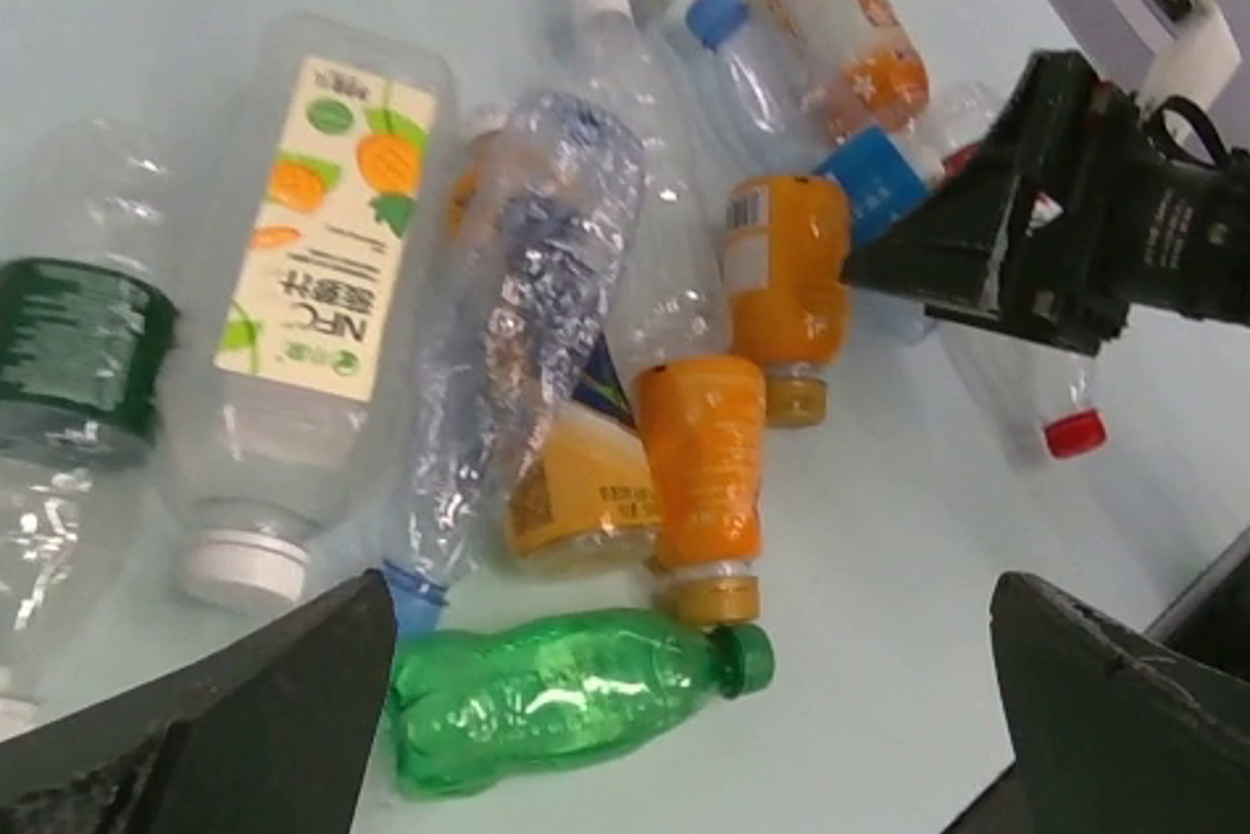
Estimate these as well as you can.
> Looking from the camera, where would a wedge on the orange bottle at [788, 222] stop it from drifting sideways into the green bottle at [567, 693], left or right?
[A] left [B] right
A
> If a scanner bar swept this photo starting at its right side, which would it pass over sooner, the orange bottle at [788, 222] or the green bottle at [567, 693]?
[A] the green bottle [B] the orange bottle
B
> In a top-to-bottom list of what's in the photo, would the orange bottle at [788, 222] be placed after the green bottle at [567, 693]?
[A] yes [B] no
B
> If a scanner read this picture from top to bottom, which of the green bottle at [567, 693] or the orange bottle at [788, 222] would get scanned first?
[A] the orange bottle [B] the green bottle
A
